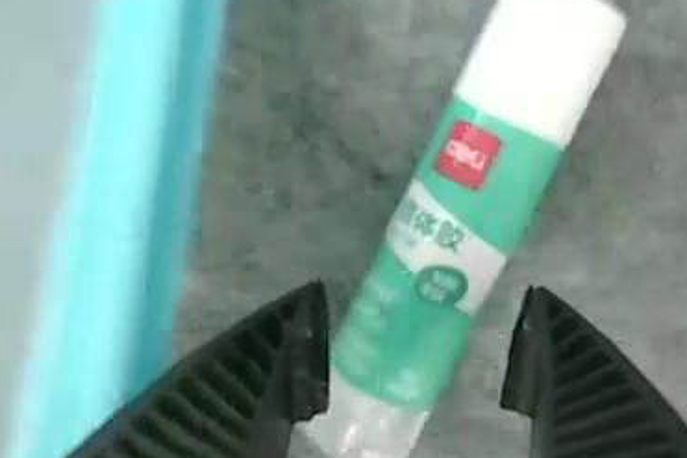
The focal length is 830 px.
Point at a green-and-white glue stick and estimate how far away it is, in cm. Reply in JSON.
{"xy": [473, 212], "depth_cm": 12.9}
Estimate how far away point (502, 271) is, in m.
0.146
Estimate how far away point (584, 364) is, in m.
0.111
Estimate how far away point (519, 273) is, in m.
0.145
